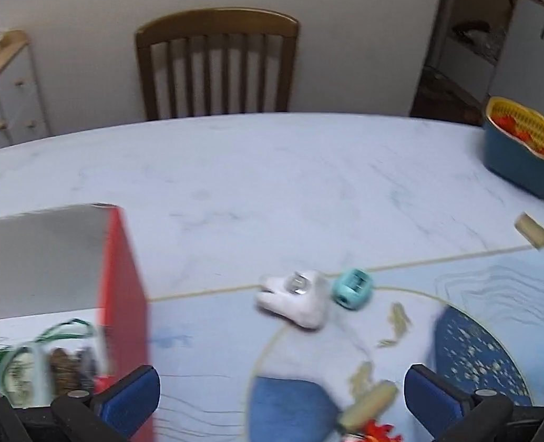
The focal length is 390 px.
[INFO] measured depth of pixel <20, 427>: 0.07 m
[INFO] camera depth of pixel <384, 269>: 0.36 m
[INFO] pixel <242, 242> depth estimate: 0.38 m
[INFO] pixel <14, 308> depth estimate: 0.28 m
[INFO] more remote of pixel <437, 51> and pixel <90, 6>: Pixel <437, 51>
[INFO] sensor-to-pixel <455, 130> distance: 0.60 m
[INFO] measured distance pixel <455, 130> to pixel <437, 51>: 2.69 m
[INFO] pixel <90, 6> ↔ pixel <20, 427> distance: 1.15 m
